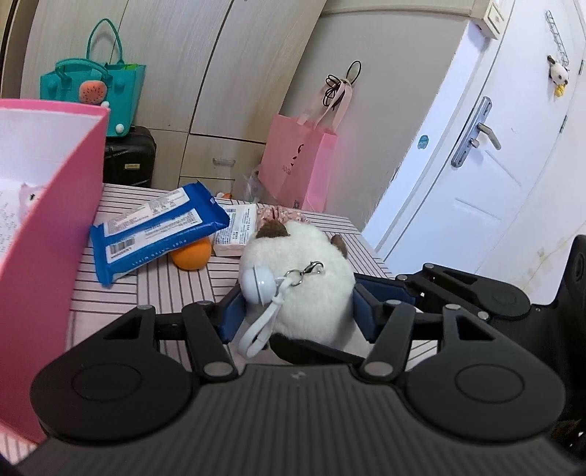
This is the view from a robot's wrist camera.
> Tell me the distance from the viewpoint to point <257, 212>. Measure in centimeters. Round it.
around 35 centimeters
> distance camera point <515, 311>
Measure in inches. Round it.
around 5 inches
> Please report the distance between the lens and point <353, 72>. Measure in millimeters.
around 742 millimeters
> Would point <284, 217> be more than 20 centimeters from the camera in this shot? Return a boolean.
true
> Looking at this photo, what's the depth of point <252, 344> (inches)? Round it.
around 5 inches
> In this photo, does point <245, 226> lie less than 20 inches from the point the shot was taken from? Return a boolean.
true
